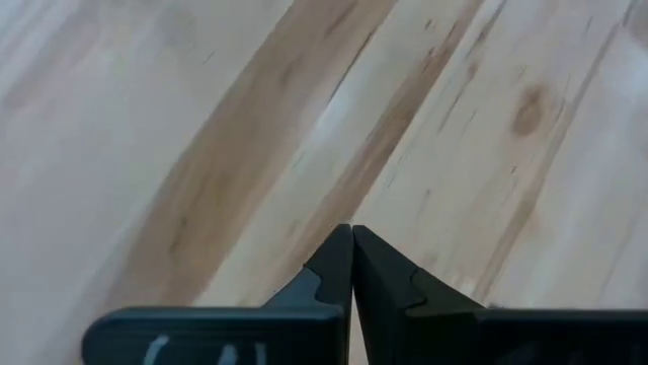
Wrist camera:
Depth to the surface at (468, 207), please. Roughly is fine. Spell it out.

Nineteen centimetres.

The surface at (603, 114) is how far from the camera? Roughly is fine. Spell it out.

Twenty-two centimetres.

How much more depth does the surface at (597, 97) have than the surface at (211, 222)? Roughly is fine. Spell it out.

Six centimetres.

